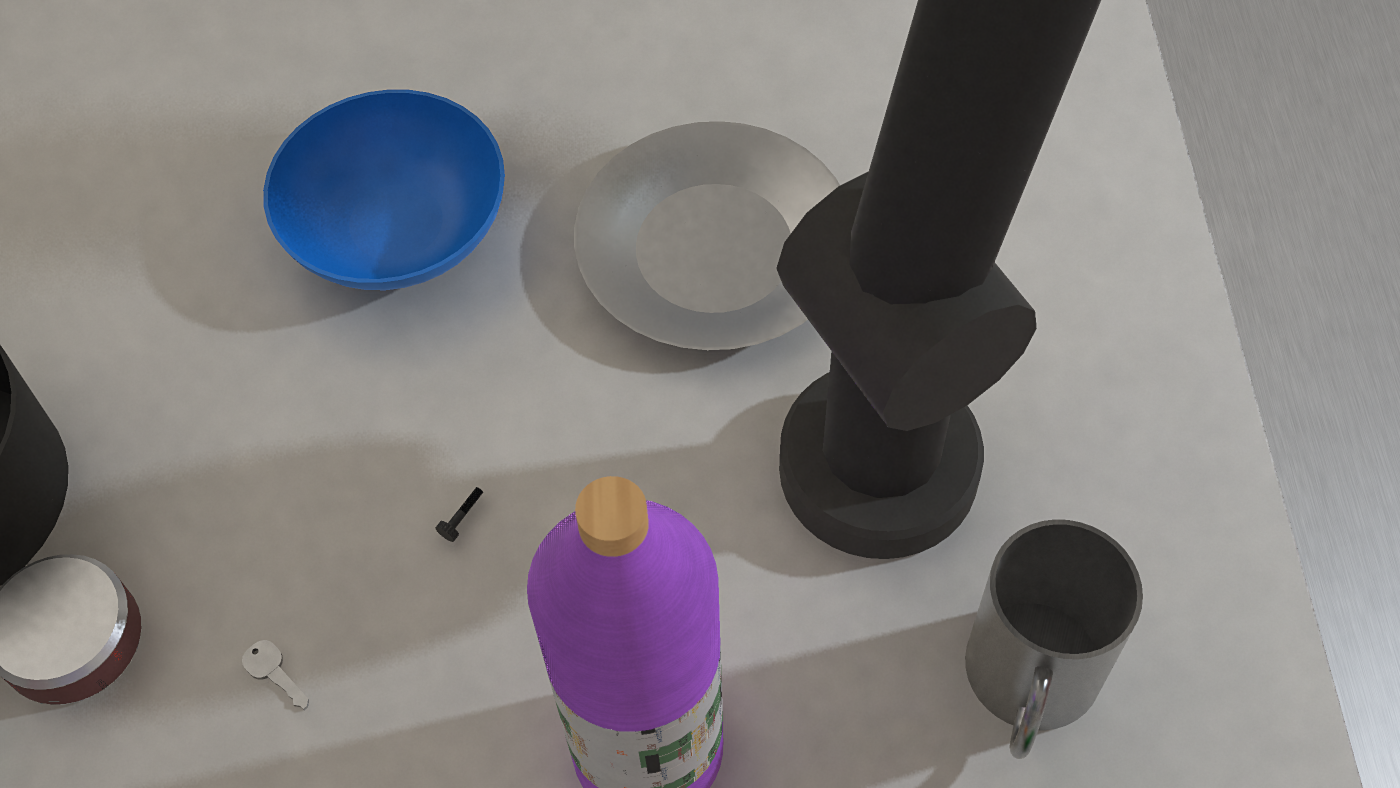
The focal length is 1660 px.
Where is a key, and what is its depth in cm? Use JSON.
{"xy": [272, 670], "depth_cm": 98.7}
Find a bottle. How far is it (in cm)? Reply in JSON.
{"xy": [631, 640], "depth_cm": 73.0}
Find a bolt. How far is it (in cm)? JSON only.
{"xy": [458, 516], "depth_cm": 102.8}
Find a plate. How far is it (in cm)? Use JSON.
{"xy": [698, 233], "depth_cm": 114.0}
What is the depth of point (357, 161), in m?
1.167
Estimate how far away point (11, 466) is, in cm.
97.5
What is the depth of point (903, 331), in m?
0.823
